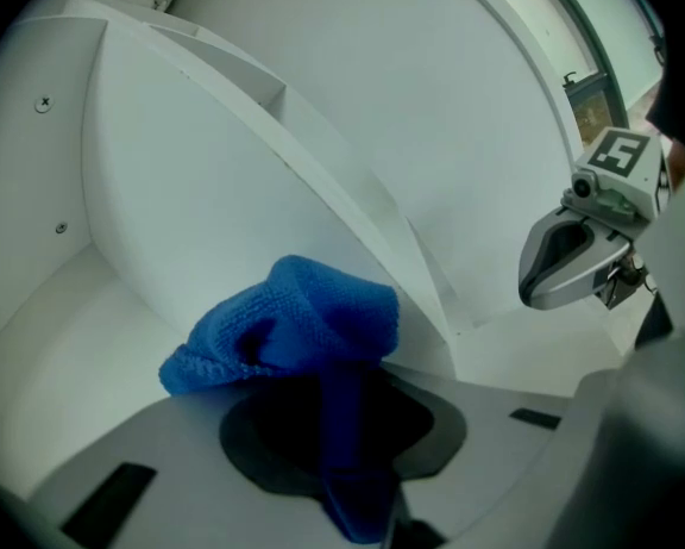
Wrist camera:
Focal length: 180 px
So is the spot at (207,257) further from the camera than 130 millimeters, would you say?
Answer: no
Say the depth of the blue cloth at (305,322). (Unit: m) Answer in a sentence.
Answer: From the viewpoint of this photo, the blue cloth at (305,322) is 0.074 meters away.
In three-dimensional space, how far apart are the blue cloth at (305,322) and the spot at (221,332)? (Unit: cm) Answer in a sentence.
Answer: The 3D distance between the blue cloth at (305,322) and the spot at (221,332) comes to 3.6 centimeters.
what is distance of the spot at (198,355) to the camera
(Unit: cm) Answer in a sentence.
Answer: Along the camera's viewing axis, the spot at (198,355) is 6.3 centimeters out.
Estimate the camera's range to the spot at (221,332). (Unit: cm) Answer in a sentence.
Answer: The range from the camera to the spot at (221,332) is 6.5 centimeters.
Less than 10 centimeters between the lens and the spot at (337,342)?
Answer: yes
